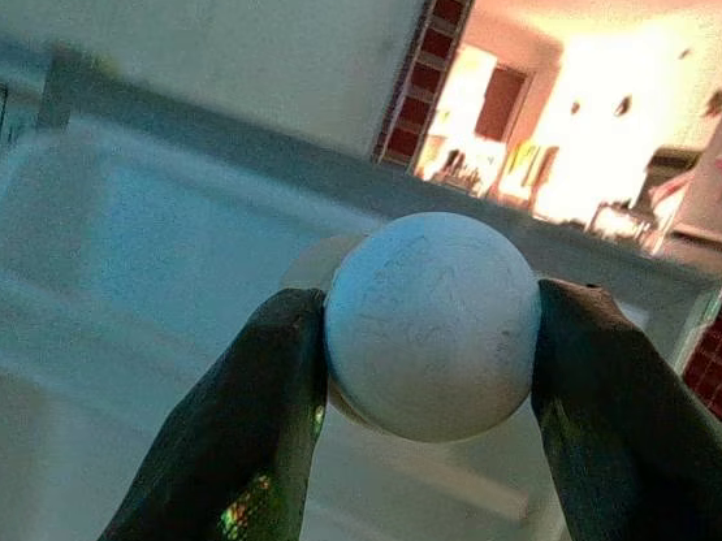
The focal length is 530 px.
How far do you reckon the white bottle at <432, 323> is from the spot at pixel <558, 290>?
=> Approximately 2 cm.
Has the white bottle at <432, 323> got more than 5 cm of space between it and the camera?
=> Yes.
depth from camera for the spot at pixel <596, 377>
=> I'd estimate 7 cm.
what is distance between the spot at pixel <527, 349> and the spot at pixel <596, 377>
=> Roughly 2 cm.
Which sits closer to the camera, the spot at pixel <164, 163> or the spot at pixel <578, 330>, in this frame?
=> Should be the spot at pixel <578, 330>.
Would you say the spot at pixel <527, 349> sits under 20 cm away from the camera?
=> Yes.
